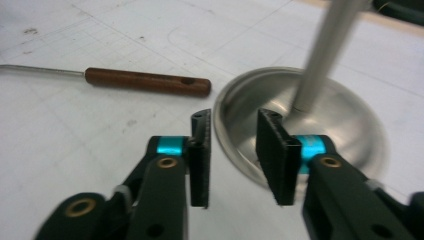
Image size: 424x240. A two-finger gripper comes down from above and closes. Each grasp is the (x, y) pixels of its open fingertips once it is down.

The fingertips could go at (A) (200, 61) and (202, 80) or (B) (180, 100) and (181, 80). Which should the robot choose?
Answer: B

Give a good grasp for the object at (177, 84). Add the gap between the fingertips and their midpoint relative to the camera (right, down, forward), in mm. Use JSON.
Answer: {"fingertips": [[149, 104], [167, 72]], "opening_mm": 48, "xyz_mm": [-53, -32, 217]}

